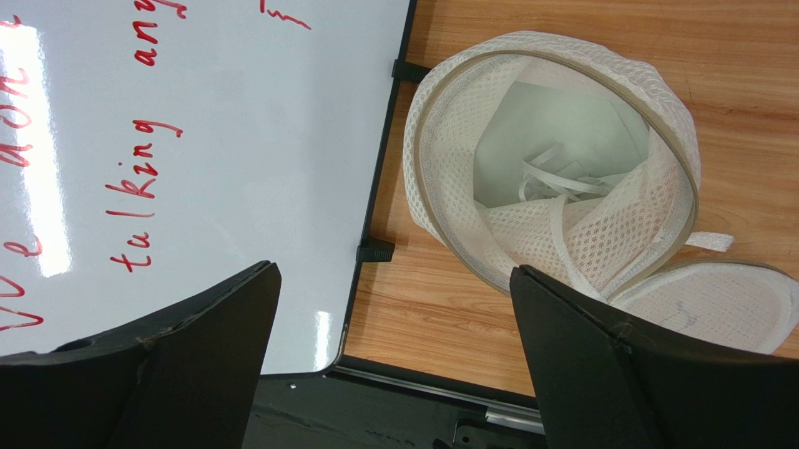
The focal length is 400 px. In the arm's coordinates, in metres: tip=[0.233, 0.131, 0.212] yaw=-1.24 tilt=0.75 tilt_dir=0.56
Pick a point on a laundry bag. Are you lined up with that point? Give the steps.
Laundry bag: pixel (550, 158)
Going straight down, the gripper lands at: (436, 218)
Error right in the picture ≈ 0.080 m
Error up in the picture ≈ 0.040 m
Picture right, in the arm's axes = (cos(yaw), sin(yaw)) = (cos(-1.24), sin(-1.24)) = (0.325, -0.946)
Picture up, in the arm's axes = (-sin(yaw), cos(yaw)) = (0.946, 0.325)
Move = error right · picture right + error up · picture up = 0.080 · (0.325, -0.946) + 0.040 · (0.946, 0.325) = (0.064, -0.063) m
Goal = tip + move = (0.233, 0.131) + (0.064, -0.063) = (0.297, 0.068) m
Distance to move = √(0.064² + (-0.063)²) = 0.090 m
Lined up (within 0.02 m)? 0.090 ≥ 0.02, so no
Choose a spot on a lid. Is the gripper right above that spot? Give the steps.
Lid: pixel (725, 301)
Going straight down, the gripper lands at: (436, 218)
Error right in the picture ≈ 0.191 m
Error up in the picture ≈ -0.055 m
Picture right, in the arm's axes = (cos(yaw), sin(yaw)) = (cos(-1.24), sin(-1.24)) = (0.325, -0.946)
Picture up, in the arm's axes = (-sin(yaw), cos(yaw)) = (0.946, 0.325)
Move = error right · picture right + error up · picture up = 0.191 · (0.325, -0.946) + (-0.055) · (0.946, 0.325) = (0.010, -0.199) m
Goal = tip + move = (0.233, 0.131) + (0.010, -0.199) = (0.243, -0.068) m
Distance to move = √(0.010² + (-0.199)²) = 0.199 m
Lined up (within 0.02 m)? 0.199 ≥ 0.02, so no
